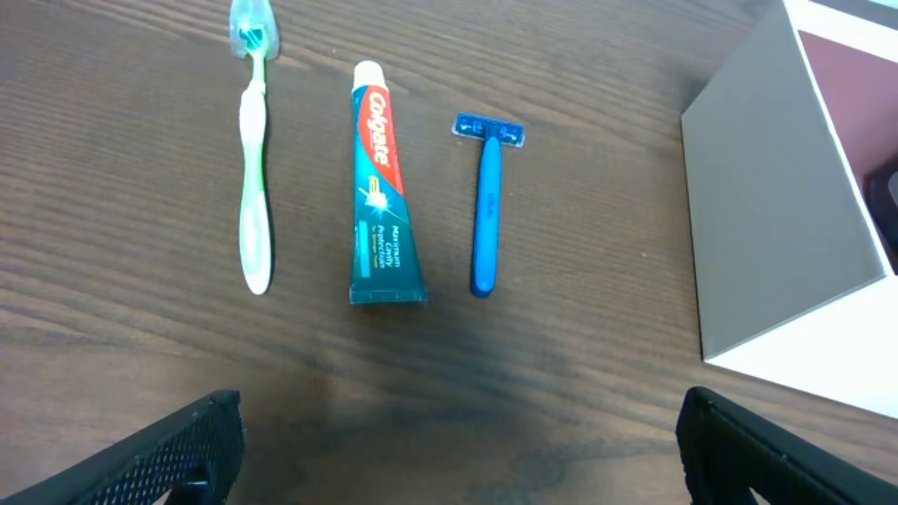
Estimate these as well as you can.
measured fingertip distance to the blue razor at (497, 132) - 203 mm
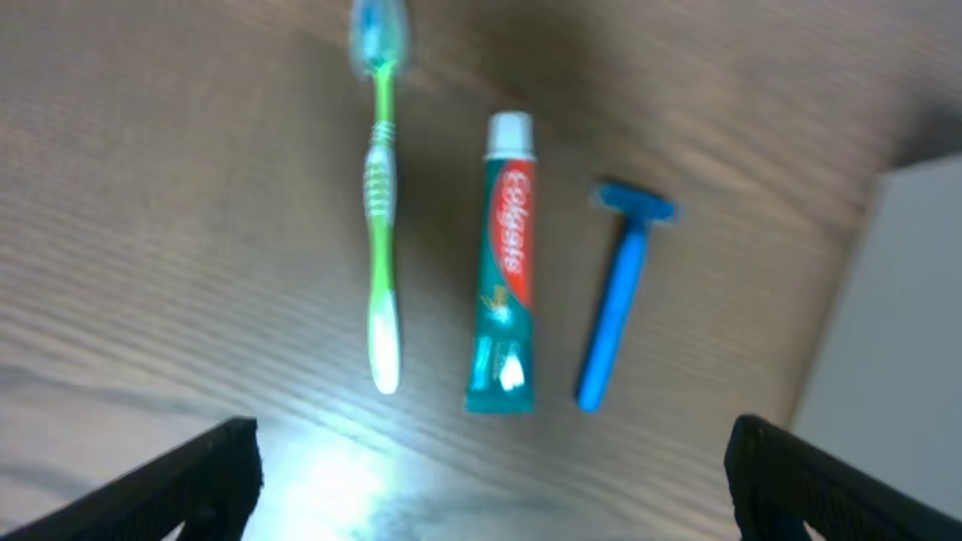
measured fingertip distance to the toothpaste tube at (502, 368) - 144 mm
